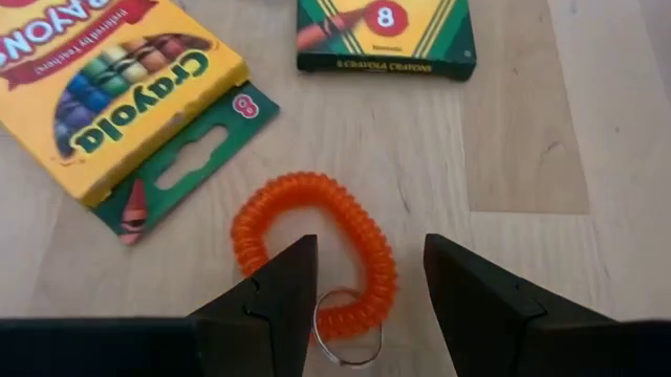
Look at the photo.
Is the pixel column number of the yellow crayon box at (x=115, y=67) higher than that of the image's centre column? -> no
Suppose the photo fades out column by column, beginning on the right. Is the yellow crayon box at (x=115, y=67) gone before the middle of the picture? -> no
